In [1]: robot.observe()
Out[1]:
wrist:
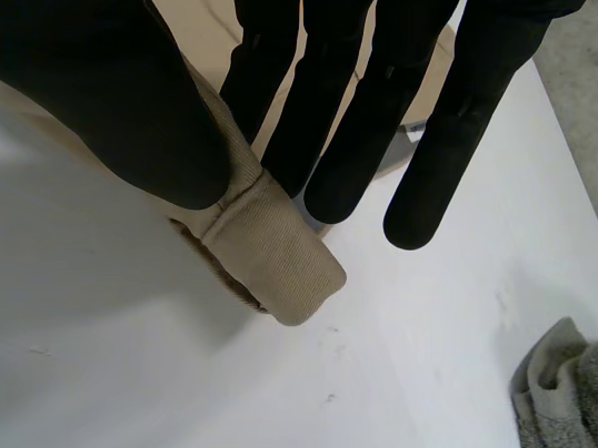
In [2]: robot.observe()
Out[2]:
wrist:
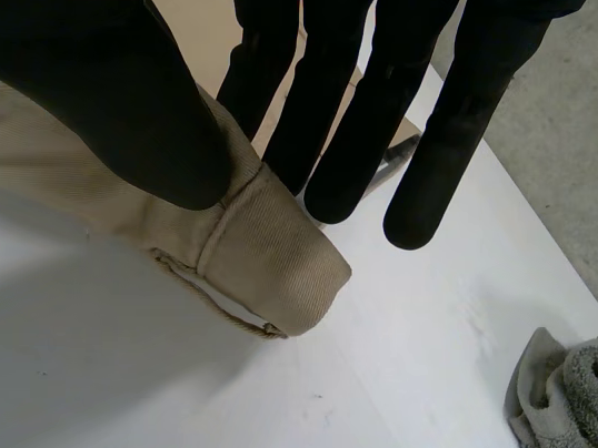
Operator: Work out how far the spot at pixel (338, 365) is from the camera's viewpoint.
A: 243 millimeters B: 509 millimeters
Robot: A
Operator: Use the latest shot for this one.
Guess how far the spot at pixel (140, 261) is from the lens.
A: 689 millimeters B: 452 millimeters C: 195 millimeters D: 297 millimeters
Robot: C
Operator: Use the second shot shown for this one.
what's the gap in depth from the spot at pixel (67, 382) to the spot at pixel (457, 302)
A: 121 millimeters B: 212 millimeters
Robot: B
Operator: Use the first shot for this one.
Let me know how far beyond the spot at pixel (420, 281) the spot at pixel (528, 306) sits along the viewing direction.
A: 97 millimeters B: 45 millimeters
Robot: A
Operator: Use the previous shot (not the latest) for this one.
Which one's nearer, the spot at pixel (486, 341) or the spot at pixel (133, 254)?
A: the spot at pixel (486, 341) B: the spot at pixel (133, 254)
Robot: B
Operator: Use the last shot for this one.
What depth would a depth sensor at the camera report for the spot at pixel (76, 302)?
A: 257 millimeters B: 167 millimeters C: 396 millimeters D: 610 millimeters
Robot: B
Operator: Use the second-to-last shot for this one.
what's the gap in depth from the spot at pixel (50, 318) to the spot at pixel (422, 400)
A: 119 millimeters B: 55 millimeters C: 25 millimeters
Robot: A
